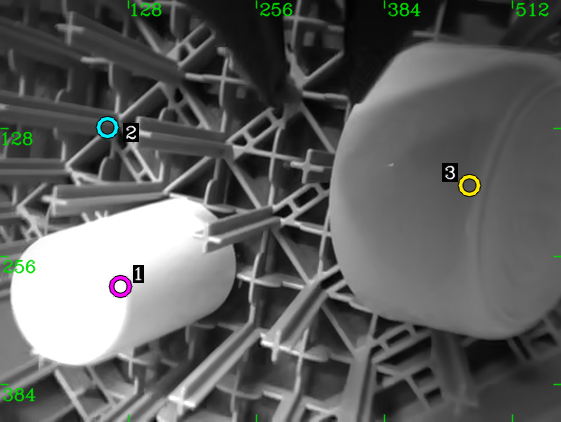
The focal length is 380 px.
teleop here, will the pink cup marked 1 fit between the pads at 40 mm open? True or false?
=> False
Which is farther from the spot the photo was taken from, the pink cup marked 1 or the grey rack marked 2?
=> The grey rack
